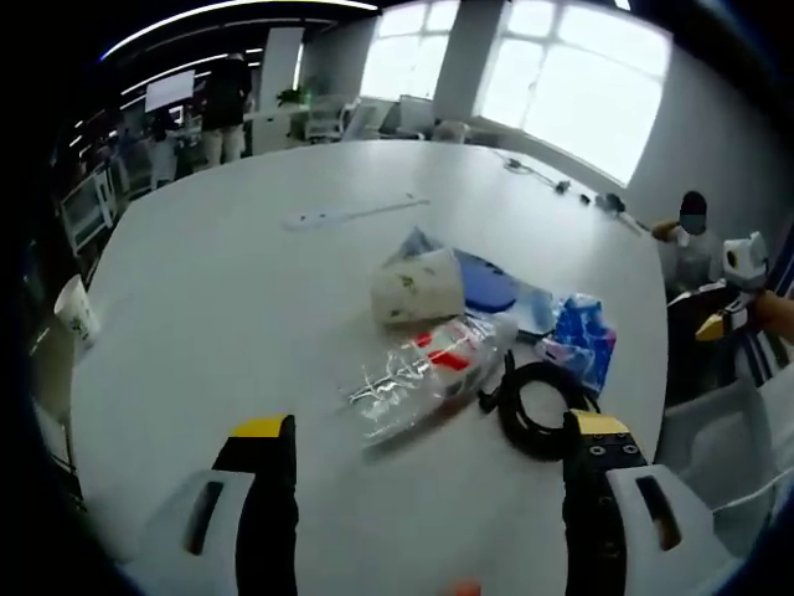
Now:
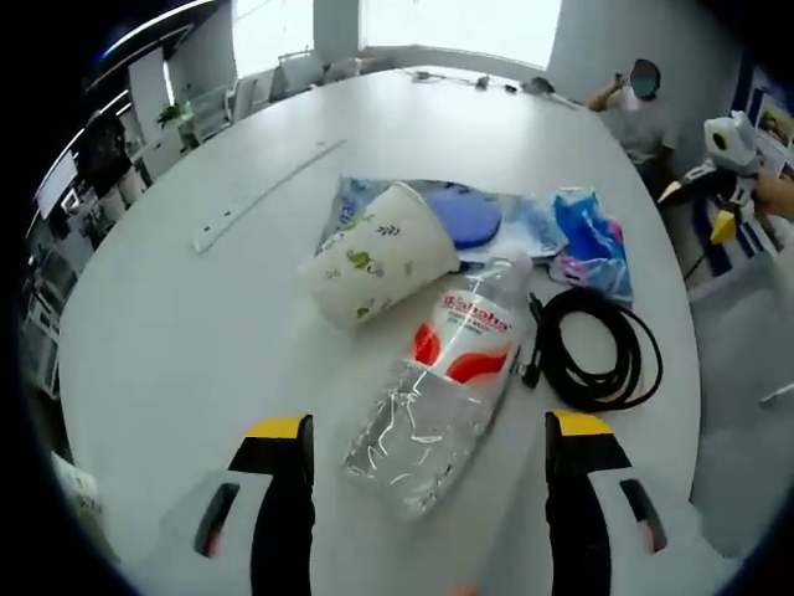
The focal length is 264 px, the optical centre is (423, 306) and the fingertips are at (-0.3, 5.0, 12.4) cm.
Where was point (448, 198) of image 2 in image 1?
[483, 272]
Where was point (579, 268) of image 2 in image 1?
[558, 350]
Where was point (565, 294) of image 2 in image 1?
[538, 365]
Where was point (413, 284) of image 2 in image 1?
[431, 312]
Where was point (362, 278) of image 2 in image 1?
[403, 293]
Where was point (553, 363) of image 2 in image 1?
[508, 405]
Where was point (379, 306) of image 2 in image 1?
[406, 314]
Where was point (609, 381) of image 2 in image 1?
[549, 436]
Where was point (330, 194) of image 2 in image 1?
[404, 235]
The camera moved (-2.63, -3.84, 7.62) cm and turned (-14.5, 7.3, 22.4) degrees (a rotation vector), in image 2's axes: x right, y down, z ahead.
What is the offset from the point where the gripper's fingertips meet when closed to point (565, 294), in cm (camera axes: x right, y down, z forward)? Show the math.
Same point in image 1: (538, 365)
Lens distortion: small
With the camera's turn undone = (538, 365) rotated by (14.5, -7.3, -22.4) degrees = (500, 258)
Shift in x = 500 - 565 = -65 px
Pixels from centre = 500 - 423 = 77 px
Depth = (focal length * move right - pixels from centre * move ahead) / shift = (264 * (-2.63) - 77 * 7.62) / (-65) = (-694.32 - 586.74) / (-65) = -1281.06 / (-65) = 19.7 cm
Right of the camera: about 11.8 cm
Down from the camera: about -1.0 cm
From the fingertips = (right, down, depth) - fingertips = (11.8, -1.0, 19.7) - (-0.3, 5.0, 12.4) = (12.1, -6.0, 7.3) cm
Between the fingers? no
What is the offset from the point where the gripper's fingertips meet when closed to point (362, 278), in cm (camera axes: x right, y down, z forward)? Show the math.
Same point in image 1: (403, 293)
Lens distortion: small
With the camera's turn undone = (403, 293) rotated by (14.5, -7.3, -22.4) degrees = (351, 241)
Shift in y = 241 - 278 = -37 px
Pixels from centre = 241 - 306 = -65 px
Depth = (focal length * move down - pixels from centre * move ahead) / shift = (264 * (-3.84) - (-65) * 7.62) / (-37) = (-1013.76 - (-495.3)) / (-37) = -518.46 / (-37) = 14.0 cm
Right of the camera = (x - centre x) * depth / focal length = (362 - 423) * 14.0 / 264 = -3.2 cm
Down from the camera = (y - centre y) * depth / focal length = (278 - 306) * 14.0 / 264 = -1.5 cm
From the fingertips = (right, down, depth) - fingertips = (-3.2, -1.5, 14.0) - (-0.3, 5.0, 12.4) = (-2.9, -6.5, 1.6) cm
Between the fingers? no
